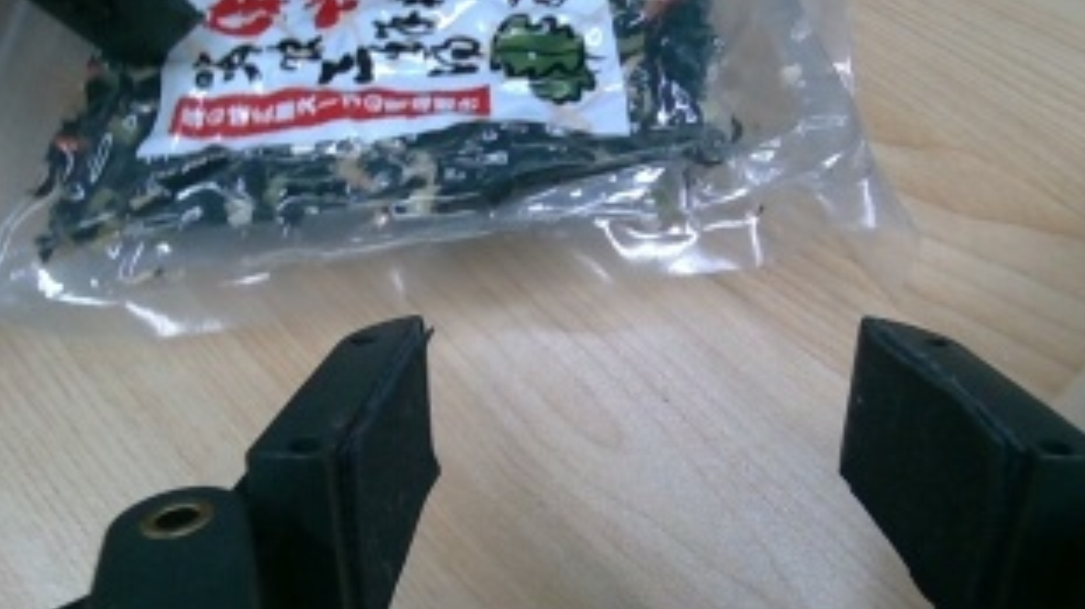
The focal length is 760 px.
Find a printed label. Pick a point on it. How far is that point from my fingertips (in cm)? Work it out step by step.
Where the fingertips would meet: pixel (632, 387), depth ≈ 11.2 cm
Printed label: pixel (386, 33), depth ≈ 20.4 cm
Ahead = object depth − fingertip depth = 20.4 − 11.2 = 9.2 cm
Right of the fingertips ≈ -5.9 cm
Down from the fingertips ≈ -9.0 cm
Straight-line distance = √(ahead² + right² + down²) = √(9.2² + (-5.9)² + (-9.0)²) = 14.2 cm
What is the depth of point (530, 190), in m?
0.18
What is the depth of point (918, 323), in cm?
17.9
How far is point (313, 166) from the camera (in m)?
0.18
